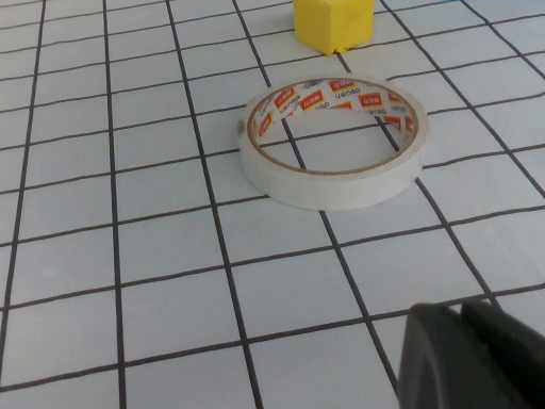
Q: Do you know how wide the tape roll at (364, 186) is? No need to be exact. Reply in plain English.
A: Edge to edge, the tape roll at (364, 186) spans 9 cm.
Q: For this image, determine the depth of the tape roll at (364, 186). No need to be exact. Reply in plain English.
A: The image puts the tape roll at (364, 186) at a depth of 31 cm.
